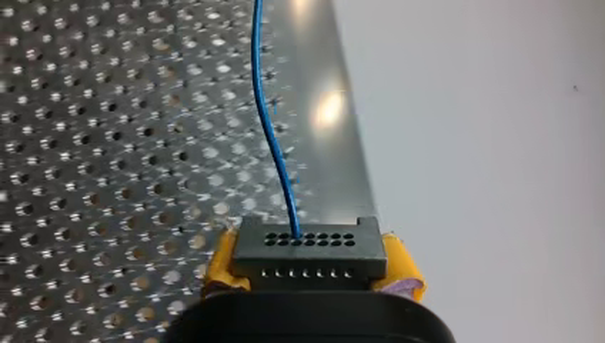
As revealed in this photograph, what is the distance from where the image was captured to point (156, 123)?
0.966 ft

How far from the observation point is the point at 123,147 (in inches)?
11.36

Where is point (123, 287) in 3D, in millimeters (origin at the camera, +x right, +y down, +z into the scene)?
(-117, 67, 279)

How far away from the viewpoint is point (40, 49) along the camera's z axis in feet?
0.936

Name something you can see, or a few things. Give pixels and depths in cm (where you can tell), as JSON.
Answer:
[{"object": "perforated table", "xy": [107, 143], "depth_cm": 28.7}, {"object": "blue cable", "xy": [273, 136]}, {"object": "black connector", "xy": [307, 240]}]

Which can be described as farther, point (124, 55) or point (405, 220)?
point (405, 220)

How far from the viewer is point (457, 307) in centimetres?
32.4

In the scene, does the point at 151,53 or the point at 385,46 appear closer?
the point at 151,53

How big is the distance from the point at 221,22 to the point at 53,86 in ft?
0.398

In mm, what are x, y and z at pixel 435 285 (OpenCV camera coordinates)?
(99, 76, 324)

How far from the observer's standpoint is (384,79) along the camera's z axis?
33.3cm

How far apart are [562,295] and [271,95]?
0.278 metres

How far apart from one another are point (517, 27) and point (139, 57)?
303mm

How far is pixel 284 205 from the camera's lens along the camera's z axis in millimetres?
306

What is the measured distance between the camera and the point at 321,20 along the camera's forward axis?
1.076 feet

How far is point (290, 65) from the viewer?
319mm

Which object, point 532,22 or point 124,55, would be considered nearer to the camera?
point 124,55

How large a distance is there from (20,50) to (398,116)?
26.6cm
